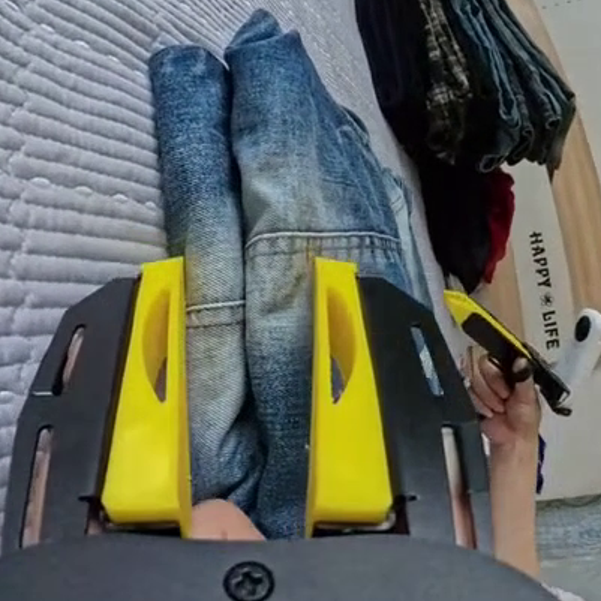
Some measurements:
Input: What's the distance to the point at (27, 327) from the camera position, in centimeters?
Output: 11.2 centimeters
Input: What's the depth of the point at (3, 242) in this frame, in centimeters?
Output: 10.6 centimeters
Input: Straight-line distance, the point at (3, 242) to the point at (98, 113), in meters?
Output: 0.072 meters
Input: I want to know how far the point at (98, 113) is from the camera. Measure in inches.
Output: 5.8 inches
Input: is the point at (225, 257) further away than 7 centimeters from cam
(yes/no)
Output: yes
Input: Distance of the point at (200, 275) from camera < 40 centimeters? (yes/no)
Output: yes
